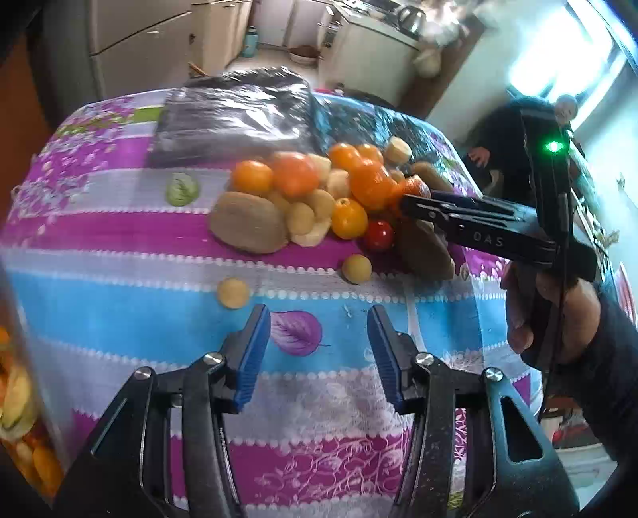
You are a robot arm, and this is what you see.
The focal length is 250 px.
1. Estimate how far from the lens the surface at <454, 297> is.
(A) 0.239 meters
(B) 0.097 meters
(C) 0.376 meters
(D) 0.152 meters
A
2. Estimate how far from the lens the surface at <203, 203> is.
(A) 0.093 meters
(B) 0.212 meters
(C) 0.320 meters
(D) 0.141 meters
B
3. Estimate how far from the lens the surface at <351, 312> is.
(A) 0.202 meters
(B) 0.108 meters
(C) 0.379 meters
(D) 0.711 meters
A
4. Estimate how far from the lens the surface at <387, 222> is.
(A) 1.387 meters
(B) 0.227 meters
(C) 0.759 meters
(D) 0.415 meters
B
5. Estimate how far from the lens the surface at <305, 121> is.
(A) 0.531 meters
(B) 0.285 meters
B
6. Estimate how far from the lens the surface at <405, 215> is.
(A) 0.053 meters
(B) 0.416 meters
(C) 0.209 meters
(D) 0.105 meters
C
